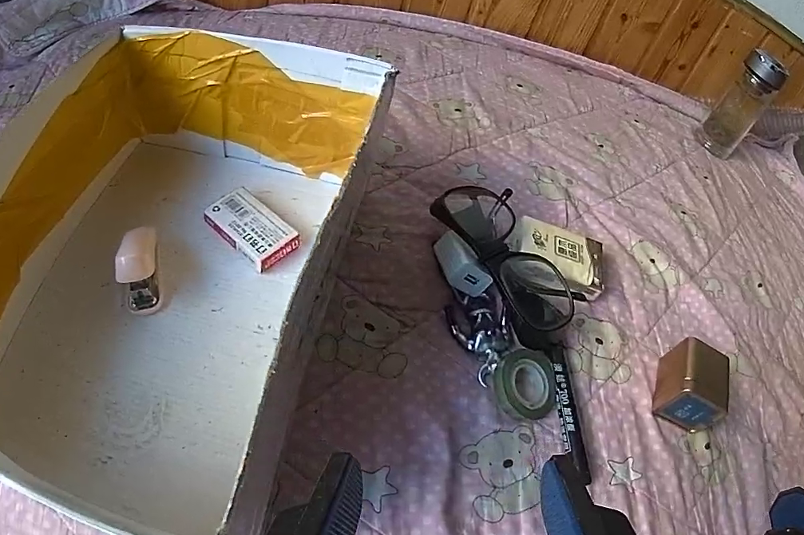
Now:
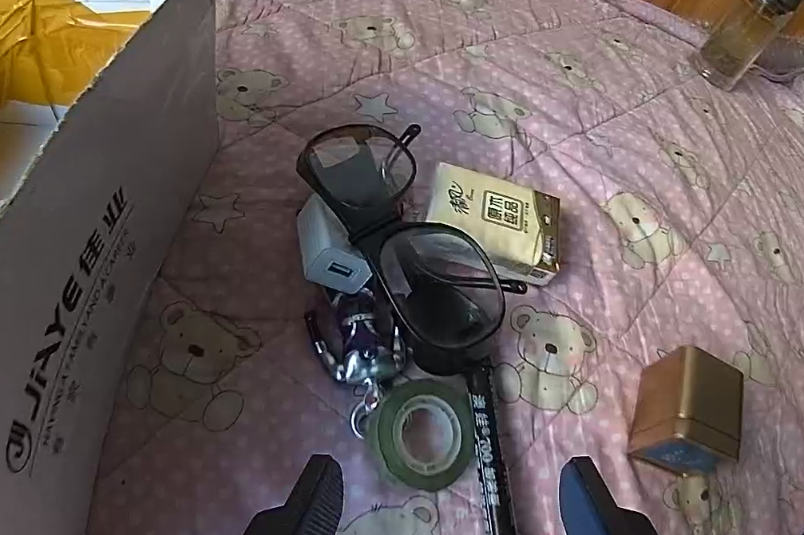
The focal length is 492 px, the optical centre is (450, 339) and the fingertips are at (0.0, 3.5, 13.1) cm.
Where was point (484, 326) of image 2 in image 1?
[560, 320]
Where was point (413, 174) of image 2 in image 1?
[513, 221]
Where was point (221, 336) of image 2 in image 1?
[387, 319]
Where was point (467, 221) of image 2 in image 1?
[546, 254]
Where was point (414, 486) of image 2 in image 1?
[522, 416]
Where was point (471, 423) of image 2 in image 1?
[554, 380]
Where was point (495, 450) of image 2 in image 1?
[570, 397]
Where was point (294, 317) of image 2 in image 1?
[435, 310]
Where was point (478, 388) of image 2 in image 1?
[557, 360]
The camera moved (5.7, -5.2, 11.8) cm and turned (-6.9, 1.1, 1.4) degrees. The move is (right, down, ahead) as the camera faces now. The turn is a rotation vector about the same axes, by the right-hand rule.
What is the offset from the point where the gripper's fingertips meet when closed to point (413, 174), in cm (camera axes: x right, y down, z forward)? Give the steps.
Match in image 1: (513, 221)
Lens distortion: small
Corrected for the turn = (513, 221) rotated by (6.9, -1.1, -1.4) degrees = (502, 155)
Disparity in x = 502 − 413 = 89 px
Pixels from centre = 502 − 450 = 52 px
Depth = (focal length × move right − pixels from centre × move ahead) ÷ disparity = (492 × 5.7 − 52 × 11.8) ÷ 89 = (2804.4 − 613.6) ÷ 89 = 2190.8 ÷ 89 = 24.6 cm
Right of the camera ≈ -1.9 cm
Down from the camera ≈ -8.6 cm
Offset = (right, down, depth) − fingertips = (-1.9, -8.6, 24.6) − (0.0, 3.5, 13.1) = (-1.9, -12.1, 11.5) cm
Between the fingers? no
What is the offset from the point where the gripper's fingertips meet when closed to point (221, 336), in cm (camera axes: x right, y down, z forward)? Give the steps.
Match in image 1: (387, 319)
Lens distortion: too large to triangulate
Depth by eye ≈ 21.2 cm
Right of the camera ≈ -10.7 cm
Down from the camera ≈ -0.1 cm
Offset = (right, down, depth) − fingertips = (-10.7, -0.1, 21.2) − (0.0, 3.5, 13.1) = (-10.7, -3.6, 8.1) cm
Between the fingers? no
